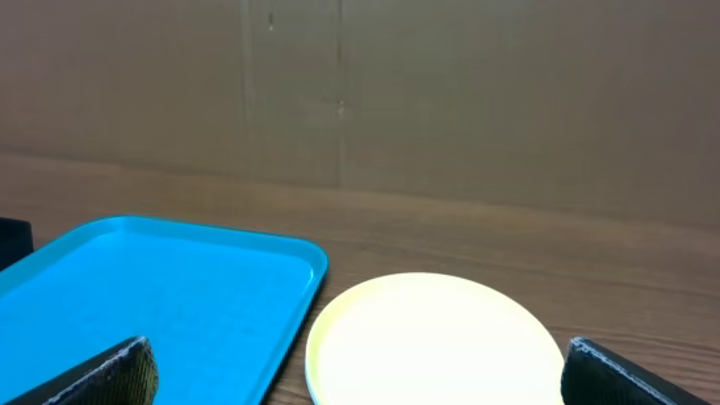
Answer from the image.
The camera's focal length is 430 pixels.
Depth estimate for the point at x=591, y=358, please. (in cm)

8.4 centimeters

Estimate the camera's range to the point at x=63, y=103. (in cm)

70.9 centimeters

what is distance of the point at x=577, y=124 to the camera
(in cm)

55.0 centimeters

Which sits in front relative to the camera, the point at x=455, y=287 or the point at x=714, y=193?

the point at x=455, y=287

What's the straight distance from the point at x=468, y=384 over to the point at x=577, y=124, in cm?

39.2 centimeters

What is the distance between the camera and the point at x=13, y=212, in cm?

55.8 centimeters

Say whether the point at x=468, y=384 is located less than 20 centimeters from the camera that shot this.

no

